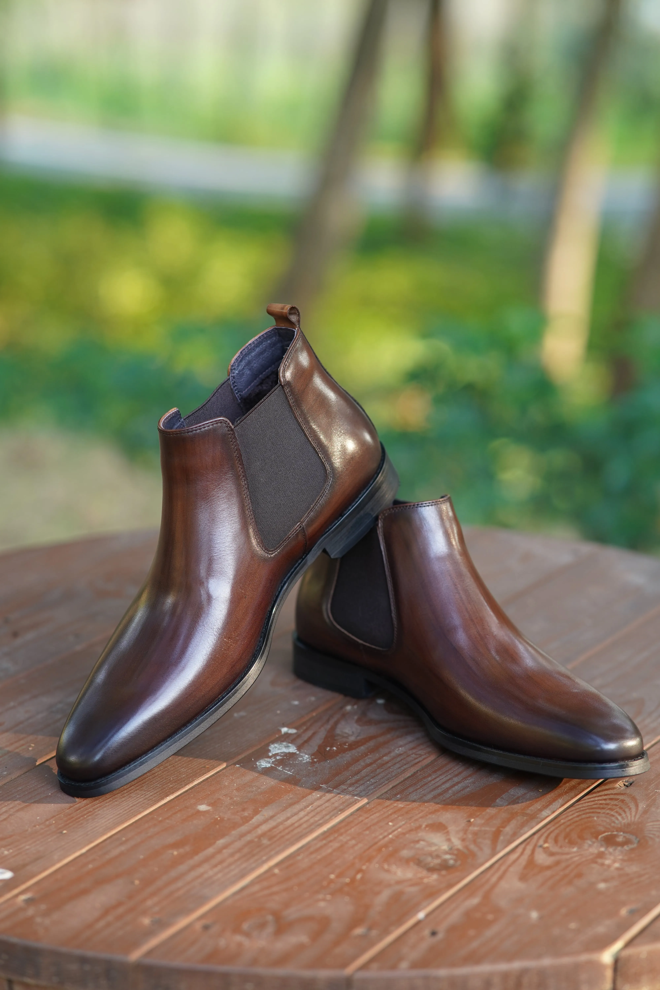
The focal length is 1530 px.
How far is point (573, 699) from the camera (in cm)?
96.2
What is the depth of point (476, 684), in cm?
98.3
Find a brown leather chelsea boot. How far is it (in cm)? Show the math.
Pixel: (227, 553)
Edges: (92, 795), (322, 367)
Span in the image = sqrt((322 - 92)**2 + (795 - 367)**2) = 486 px
Physical span ~ 31.6 cm
Distance = focal length * physical span / span in the image = 1530 * 31.6 / 486 = 99.5 cm
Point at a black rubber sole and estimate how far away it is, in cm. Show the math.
Pixel: (373, 681)
Edges: (293, 660), (643, 770)
Span in the image = sqrt((643 - 293)**2 + (770 - 660)**2) = 367 px
Physical span ~ 25.3 cm
Distance = focal length * physical span / span in the image = 1530 * 25.3 / 367 = 105.5 cm
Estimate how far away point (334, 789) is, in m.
0.95
